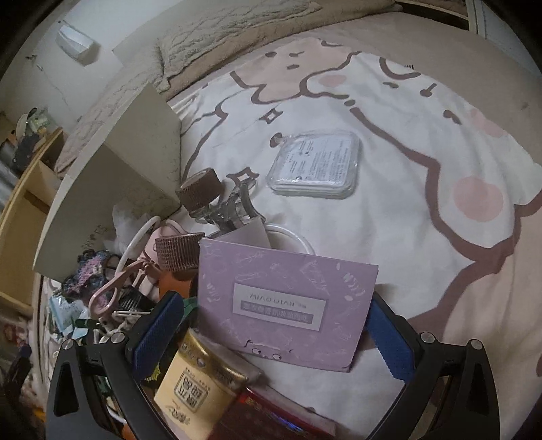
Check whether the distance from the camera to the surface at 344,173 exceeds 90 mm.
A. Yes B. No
A.
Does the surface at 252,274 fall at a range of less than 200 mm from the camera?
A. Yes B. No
A.
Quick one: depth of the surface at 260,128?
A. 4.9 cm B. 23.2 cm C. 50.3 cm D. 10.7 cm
B.
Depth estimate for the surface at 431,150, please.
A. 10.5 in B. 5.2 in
B.
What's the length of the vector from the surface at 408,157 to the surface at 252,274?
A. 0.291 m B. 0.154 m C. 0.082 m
B.
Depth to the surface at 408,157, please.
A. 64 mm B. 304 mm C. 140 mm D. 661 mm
C.
